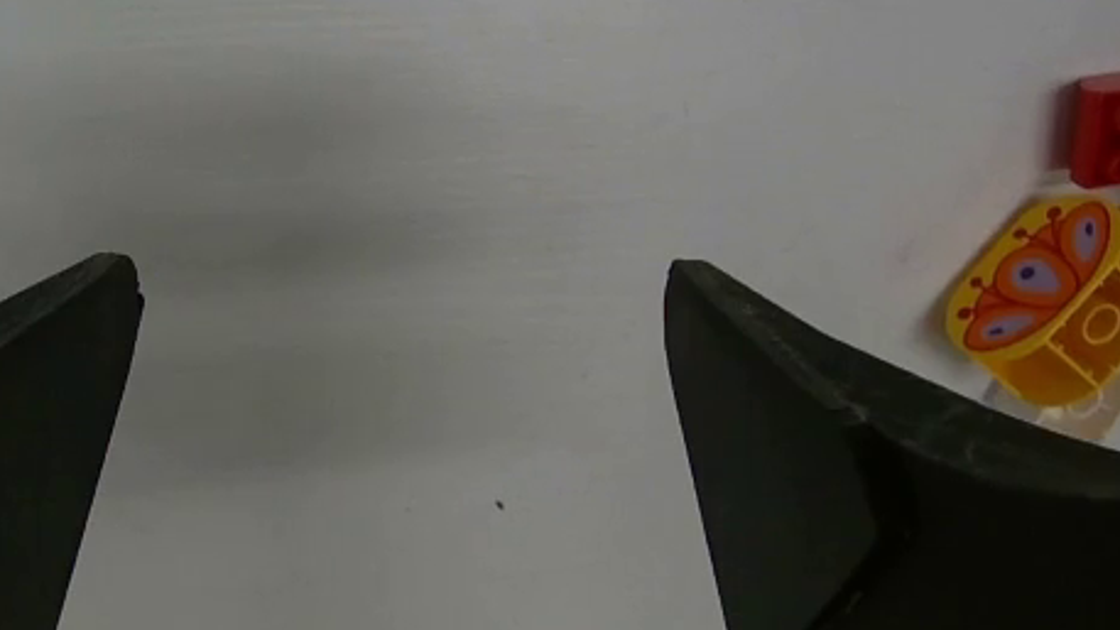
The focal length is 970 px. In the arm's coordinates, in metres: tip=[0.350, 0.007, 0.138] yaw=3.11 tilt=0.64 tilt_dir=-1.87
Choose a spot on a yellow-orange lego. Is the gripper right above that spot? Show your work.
Yellow-orange lego: pixel (1062, 300)
Spot straight below the gripper: (326, 113)
Gap right in the picture ≈ 0.216 m
Gap up in the picture ≈ -0.058 m
Picture right, in the arm's axes = (cos(yaw), sin(yaw)) = (cos(3.11), sin(3.11)) = (-1.000, 0.032)
Picture up, in the arm's axes = (-sin(yaw), cos(yaw)) = (-0.032, -1.000)
Move = gap right * picture right + gap up * picture up = 0.216 * (-1.000, 0.032) + (-0.058) * (-0.032, -1.000) = (-0.214, 0.065) m
New position = tip + move = (0.350, 0.007) + (-0.214, 0.065) = (0.136, 0.072) m
Distance to move = sqrt((-0.214)^2 + 0.065^2) = 0.224 m
Lined up (within 0.02 m)? 0.224 >= 0.02, so no
